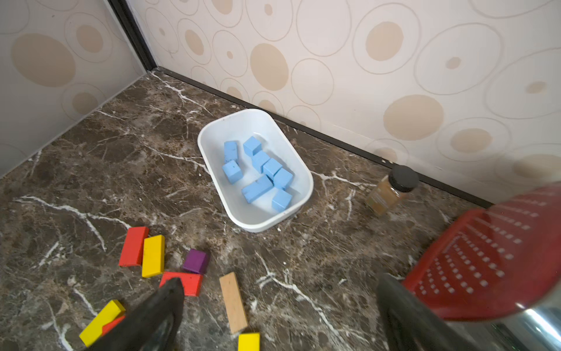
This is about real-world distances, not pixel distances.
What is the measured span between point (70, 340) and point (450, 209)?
0.696 m

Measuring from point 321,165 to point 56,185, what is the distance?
565mm

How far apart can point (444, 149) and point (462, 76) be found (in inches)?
5.83

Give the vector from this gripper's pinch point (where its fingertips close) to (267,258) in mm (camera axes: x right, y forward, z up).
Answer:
(-22, 257, -90)

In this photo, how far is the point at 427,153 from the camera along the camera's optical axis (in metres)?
0.444

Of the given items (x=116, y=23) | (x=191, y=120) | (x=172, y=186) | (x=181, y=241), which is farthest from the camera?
(x=116, y=23)

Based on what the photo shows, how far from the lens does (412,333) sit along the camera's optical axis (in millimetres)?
70

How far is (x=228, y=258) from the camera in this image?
1.147ft

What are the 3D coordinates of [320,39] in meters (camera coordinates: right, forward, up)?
(0.080, 0.380, 0.243)

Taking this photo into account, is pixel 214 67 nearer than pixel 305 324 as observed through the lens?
No

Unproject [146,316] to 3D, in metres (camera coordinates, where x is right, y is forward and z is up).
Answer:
(-0.048, 0.071, -0.048)

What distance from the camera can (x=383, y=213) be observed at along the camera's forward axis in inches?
15.00

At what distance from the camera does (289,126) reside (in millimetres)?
517

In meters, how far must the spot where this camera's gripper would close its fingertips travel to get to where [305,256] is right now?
0.280

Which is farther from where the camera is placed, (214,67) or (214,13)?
(214,67)

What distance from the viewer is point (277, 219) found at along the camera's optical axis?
0.325 metres

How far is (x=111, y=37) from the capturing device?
1.805 ft

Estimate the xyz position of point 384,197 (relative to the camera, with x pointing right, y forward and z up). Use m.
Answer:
(0.189, 0.352, -0.040)

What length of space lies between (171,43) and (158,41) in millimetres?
60

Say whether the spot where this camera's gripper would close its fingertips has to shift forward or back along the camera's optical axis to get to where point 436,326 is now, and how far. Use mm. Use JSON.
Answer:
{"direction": "back", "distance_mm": 32}

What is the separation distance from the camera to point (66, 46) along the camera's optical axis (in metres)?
0.476

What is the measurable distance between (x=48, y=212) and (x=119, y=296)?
23.0 cm

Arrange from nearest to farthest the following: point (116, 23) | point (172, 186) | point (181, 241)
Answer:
point (181, 241) < point (172, 186) < point (116, 23)

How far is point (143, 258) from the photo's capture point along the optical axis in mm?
331

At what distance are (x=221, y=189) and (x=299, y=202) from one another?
0.460 ft

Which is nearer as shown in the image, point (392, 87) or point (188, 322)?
point (188, 322)

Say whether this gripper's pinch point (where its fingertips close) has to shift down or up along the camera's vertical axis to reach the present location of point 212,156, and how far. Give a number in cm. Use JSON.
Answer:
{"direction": "up", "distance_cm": 8.6}
